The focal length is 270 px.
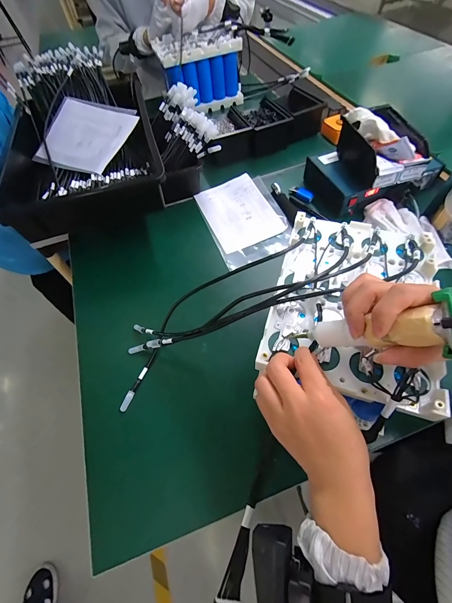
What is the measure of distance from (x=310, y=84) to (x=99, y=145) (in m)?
0.725

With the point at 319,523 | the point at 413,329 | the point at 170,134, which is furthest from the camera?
the point at 170,134

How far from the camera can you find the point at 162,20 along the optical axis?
83.3cm

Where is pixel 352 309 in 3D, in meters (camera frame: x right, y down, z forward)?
(0.106, 0.007, 0.228)

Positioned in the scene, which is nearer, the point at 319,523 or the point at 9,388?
the point at 319,523

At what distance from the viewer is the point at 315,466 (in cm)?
22.3

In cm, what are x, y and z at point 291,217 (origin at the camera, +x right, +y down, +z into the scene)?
(14.2, -18.4, 59.5)

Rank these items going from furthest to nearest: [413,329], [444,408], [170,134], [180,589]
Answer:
1. [180,589]
2. [170,134]
3. [444,408]
4. [413,329]

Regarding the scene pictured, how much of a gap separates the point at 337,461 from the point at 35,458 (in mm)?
1855

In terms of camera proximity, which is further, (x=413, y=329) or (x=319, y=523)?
(x=319, y=523)

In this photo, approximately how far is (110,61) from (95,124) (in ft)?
2.309

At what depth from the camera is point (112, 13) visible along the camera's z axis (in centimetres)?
91.6

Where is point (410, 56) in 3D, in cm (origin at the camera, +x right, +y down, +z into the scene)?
(62.9, -83.6, 93.3)

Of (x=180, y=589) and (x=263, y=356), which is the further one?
(x=180, y=589)

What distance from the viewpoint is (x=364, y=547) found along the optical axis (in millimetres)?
197

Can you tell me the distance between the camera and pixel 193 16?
0.786 metres

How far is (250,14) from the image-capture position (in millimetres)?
947

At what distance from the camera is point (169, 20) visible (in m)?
0.827

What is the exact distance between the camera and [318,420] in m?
0.219

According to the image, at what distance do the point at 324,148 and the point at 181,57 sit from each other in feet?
1.557

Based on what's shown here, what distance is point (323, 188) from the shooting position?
1.944 feet

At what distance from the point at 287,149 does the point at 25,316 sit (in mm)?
1902

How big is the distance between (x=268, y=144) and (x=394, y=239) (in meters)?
0.499
